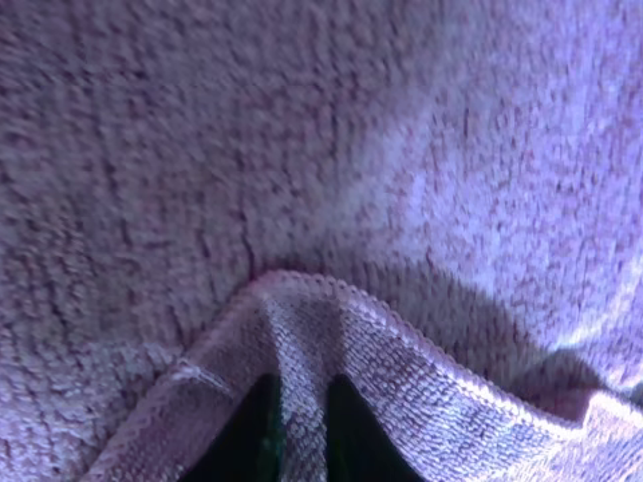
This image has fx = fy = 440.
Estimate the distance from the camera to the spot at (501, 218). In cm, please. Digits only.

10.4

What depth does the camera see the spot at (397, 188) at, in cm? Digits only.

9.0

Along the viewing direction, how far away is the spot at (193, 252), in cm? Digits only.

8.1

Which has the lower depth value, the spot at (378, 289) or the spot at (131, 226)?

spot at (131, 226)

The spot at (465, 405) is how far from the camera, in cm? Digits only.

11.2

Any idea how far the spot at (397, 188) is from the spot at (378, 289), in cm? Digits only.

2.4

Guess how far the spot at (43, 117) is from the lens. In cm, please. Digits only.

6.3

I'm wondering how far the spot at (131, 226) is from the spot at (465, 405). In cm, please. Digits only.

9.0

